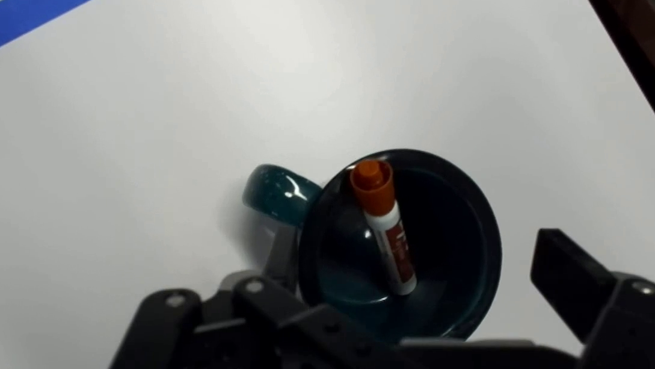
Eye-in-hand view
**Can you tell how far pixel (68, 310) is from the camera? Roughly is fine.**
26 centimetres

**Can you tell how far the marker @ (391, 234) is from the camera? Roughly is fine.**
22 centimetres

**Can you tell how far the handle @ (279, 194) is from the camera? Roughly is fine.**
22 centimetres

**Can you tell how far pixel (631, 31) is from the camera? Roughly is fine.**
38 centimetres

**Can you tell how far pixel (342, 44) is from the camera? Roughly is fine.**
30 centimetres

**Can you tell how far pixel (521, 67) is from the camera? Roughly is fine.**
32 centimetres

